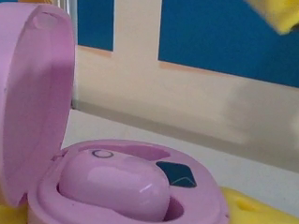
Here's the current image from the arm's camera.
Point (43, 201) has a depth from the camera of six centimetres.
The z-distance from the camera to point (238, 21) is sixty-eight centimetres.
Measured in 3D, the distance from point (43, 201) to point (279, 13) is six centimetres.
Ranking point (99, 76) and point (188, 56) by depth, the farther comes out as point (99, 76).
Depth comparison of point (188, 114) and point (202, 159): the farther is point (188, 114).
In the real scene, point (238, 21) and point (188, 56) are separated by twelve centimetres, point to point.
